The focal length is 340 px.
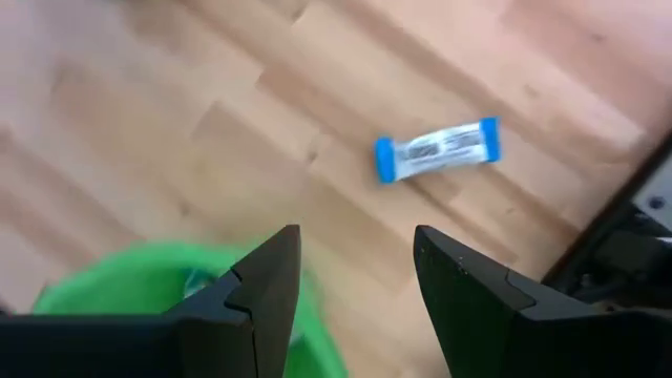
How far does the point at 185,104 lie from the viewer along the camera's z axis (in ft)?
0.940

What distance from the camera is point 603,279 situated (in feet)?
0.820

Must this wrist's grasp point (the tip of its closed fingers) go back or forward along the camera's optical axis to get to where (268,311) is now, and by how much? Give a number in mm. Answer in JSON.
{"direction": "back", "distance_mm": 39}

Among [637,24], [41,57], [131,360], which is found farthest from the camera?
[41,57]

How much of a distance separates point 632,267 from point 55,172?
0.453m

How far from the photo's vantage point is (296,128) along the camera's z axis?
28.0 centimetres

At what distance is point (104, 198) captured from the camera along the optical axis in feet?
0.987

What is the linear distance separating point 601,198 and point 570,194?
0.023 metres

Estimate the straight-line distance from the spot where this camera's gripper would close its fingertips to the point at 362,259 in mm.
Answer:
180

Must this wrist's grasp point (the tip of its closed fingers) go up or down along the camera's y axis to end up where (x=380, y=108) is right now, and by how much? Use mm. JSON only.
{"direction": "up", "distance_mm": 81}

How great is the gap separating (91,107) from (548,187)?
15.14 inches

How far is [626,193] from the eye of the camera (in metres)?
0.250

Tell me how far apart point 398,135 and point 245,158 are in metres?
0.127

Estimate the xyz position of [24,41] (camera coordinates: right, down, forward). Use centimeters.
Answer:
(-26.8, -12.6, 29.5)

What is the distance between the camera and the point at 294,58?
10.82 inches

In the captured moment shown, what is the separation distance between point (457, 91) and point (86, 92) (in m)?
0.311

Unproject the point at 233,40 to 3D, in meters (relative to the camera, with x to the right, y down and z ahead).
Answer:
(-0.082, -0.120, 0.278)

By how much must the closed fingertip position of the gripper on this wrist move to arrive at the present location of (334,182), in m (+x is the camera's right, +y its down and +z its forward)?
(-0.010, -0.023, 0.171)

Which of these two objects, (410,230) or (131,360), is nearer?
(131,360)

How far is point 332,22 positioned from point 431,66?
0.085m

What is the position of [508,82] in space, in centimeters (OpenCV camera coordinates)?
(13.4, -8.1, 26.2)

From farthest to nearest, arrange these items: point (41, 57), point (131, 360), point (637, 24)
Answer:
point (41, 57) → point (637, 24) → point (131, 360)

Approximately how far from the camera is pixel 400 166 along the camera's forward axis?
0.856ft

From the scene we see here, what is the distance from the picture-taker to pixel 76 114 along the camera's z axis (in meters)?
0.296

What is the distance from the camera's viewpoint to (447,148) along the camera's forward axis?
25.7 centimetres

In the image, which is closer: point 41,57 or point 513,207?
point 513,207

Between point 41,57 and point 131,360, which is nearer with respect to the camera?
point 131,360
